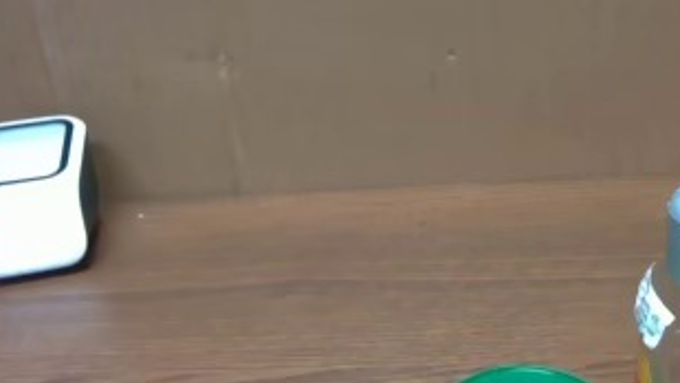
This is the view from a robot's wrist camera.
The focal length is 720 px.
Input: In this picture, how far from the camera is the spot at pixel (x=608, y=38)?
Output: 56 centimeters.
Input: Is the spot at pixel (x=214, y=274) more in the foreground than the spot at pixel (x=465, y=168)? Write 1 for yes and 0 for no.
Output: 1
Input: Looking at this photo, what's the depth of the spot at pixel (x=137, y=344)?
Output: 46 centimeters.
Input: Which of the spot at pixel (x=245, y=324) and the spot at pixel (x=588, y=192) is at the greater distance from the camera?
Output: The spot at pixel (x=588, y=192).
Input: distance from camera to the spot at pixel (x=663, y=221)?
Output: 52 centimeters.
